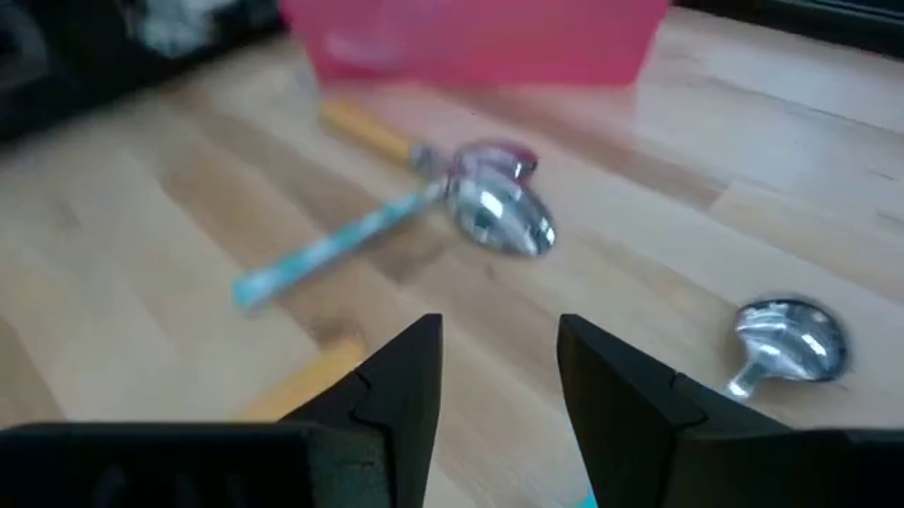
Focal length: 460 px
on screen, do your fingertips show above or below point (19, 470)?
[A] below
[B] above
B

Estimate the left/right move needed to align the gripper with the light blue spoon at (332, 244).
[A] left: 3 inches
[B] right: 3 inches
A

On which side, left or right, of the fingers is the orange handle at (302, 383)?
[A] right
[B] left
B

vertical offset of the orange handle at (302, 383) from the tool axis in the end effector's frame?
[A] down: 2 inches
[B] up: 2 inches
A

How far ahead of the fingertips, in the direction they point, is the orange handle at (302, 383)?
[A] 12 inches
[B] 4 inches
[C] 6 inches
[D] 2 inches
D

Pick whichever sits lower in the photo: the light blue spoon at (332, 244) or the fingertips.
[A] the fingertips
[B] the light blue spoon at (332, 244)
A

